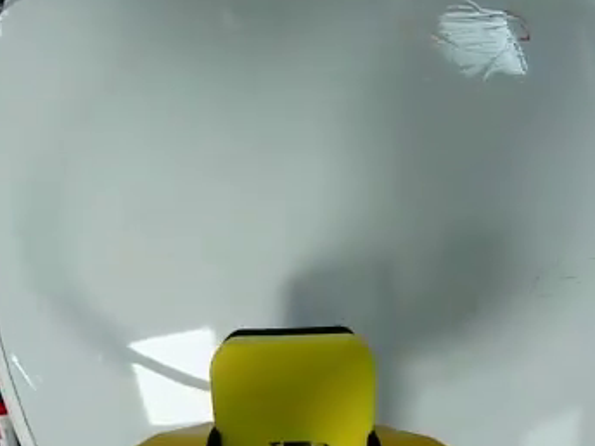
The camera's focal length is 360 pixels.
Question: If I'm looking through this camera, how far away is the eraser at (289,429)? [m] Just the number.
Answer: 0.086

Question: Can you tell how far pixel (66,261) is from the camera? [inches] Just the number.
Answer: 6.8

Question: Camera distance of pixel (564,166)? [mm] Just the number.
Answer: 174

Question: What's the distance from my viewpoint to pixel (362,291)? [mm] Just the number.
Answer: 169

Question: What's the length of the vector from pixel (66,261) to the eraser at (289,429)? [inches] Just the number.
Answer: 6.2

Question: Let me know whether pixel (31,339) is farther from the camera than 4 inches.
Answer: yes

